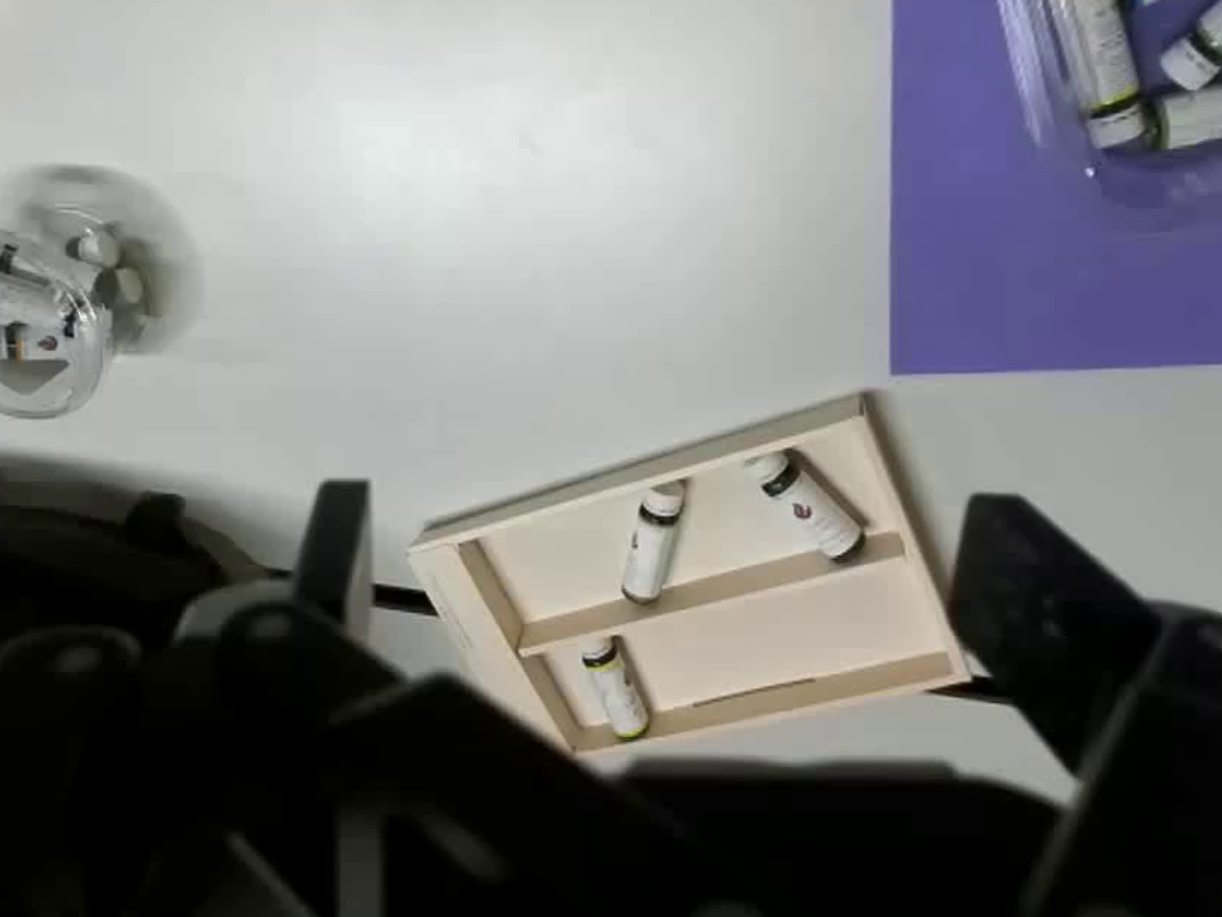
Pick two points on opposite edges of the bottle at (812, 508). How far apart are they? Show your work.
Physical size ≈ 7.7 cm
Opposite edges: (761, 456), (855, 552)
Size in pixels = √((855 - 761)² + (552 - 456)²) = 134 px
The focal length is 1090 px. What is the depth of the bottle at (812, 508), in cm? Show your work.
Depth = focal length × physical size / size in pixels = 1090 × 7.7 / 134 = 62.6 cm
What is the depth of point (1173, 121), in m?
0.47
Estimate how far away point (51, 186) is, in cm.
65.9
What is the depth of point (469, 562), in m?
0.68
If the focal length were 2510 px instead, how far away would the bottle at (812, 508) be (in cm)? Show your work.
Depth = focal length × physical size / size in pixels = 2510 × 7.7 / 134 = 144.2 cm
